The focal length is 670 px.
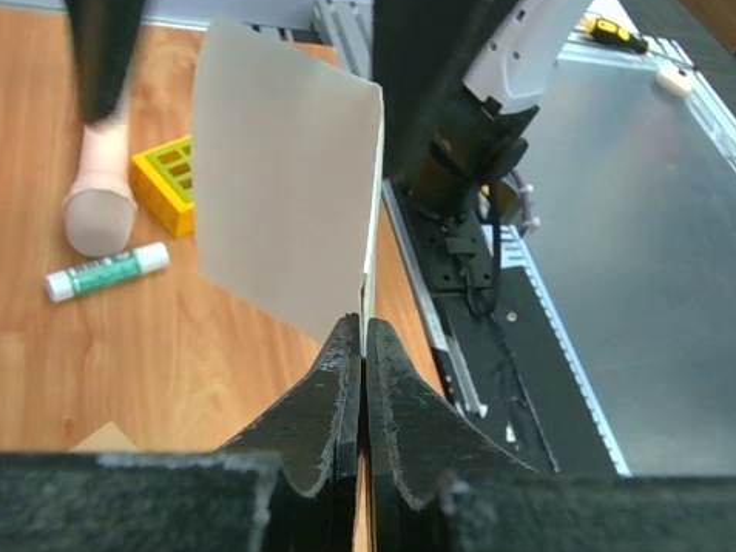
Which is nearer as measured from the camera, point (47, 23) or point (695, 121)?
point (47, 23)

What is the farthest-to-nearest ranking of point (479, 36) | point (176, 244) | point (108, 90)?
point (176, 244) > point (479, 36) > point (108, 90)

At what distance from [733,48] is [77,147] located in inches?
129.52

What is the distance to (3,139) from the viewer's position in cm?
51.5

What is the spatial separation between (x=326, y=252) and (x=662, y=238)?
61.5 centimetres

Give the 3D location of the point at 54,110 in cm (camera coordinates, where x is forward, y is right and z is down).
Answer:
(54.8, -26.0, -13.8)

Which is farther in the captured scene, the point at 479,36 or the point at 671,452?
the point at 671,452

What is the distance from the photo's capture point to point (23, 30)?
23.23 inches

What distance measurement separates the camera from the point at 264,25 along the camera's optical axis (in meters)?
0.785

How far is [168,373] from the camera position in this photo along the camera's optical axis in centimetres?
45.0

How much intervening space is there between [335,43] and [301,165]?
23.25 inches

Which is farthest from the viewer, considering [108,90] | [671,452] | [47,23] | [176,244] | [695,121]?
[695,121]

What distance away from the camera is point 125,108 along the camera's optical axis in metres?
0.566

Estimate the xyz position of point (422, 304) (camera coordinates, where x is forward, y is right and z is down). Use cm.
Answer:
(55.5, 4.5, 2.3)

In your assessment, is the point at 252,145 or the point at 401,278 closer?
the point at 252,145

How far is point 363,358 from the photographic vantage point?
0.116 metres

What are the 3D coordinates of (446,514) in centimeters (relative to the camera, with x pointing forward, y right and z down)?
(3.8, 0.4, 1.3)

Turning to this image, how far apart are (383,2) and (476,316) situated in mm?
392

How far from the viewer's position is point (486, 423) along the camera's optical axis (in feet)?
1.658

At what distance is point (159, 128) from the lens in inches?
22.59

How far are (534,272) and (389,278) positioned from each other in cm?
14.6

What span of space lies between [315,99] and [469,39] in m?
0.043

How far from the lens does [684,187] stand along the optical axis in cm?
78.2
